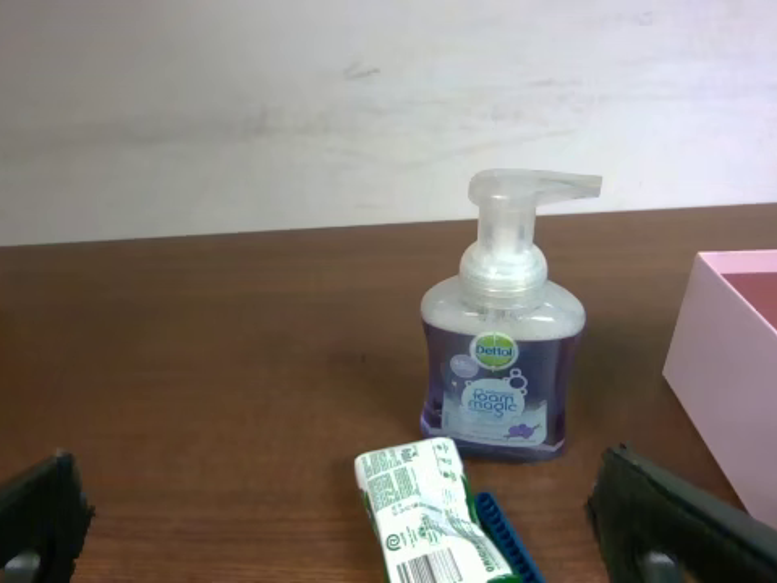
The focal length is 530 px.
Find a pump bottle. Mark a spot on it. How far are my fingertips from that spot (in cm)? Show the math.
Where the fingertips would meet: pixel (337, 478), depth: about 9.5 cm
Pump bottle: pixel (505, 321), depth: about 25.5 cm
Ahead = object depth - fingertip depth = 25.5 - 9.5 = 16.0 cm
Right of the fingertips: about 8.0 cm
Down from the fingertips: about -2.0 cm
Distance = sqrt(ahead^2 + right^2 + down^2) = sqrt(16.0^2 + 8.0^2 + (-2.0)^2) = 18.0 cm
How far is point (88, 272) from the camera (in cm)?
58.8
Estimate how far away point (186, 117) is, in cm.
58.5
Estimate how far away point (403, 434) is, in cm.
33.1
